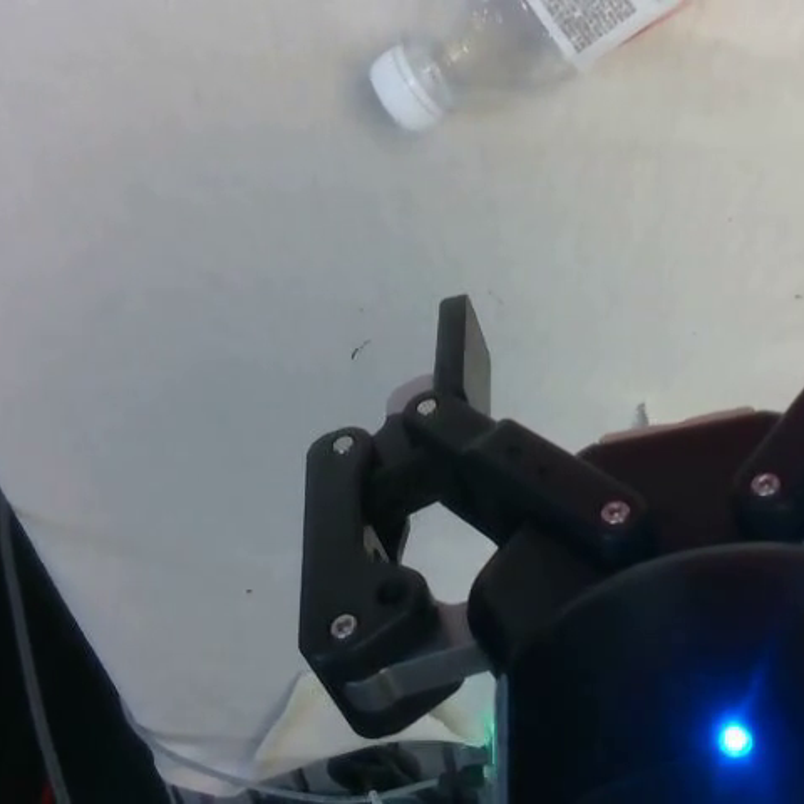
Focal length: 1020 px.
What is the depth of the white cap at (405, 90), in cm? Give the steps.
Physical span: about 1.7 cm
Endpoints: (383, 105), (419, 82)
Span in pixels = sqrt((419 - 383)^2 + (105 - 82)^2) = 43 px
Distance = focal length * physical span / span in pixels = 1020 * 1.7 / 43 = 40.3 cm
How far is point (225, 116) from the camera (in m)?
0.446
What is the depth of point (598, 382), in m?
0.546
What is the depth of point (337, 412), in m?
0.558
